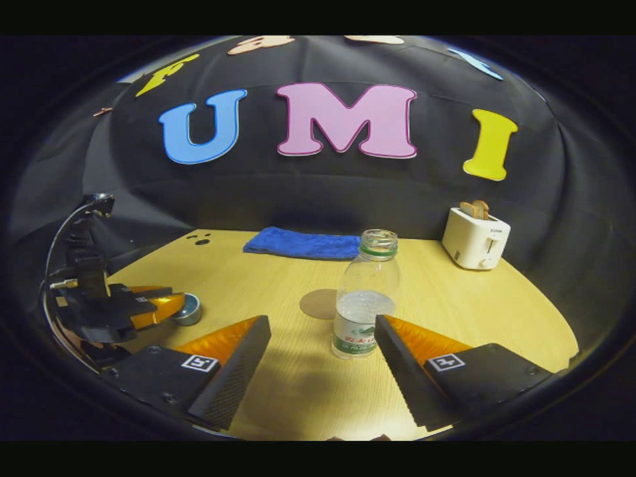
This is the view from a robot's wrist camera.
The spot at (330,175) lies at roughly 0.638m from the camera.
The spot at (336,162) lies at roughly 0.615m from the camera.
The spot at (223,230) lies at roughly 0.820m from the camera.
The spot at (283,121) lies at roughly 0.568m from the camera.
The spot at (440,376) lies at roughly 0.058m from the camera.
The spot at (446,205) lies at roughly 0.613m from the camera.
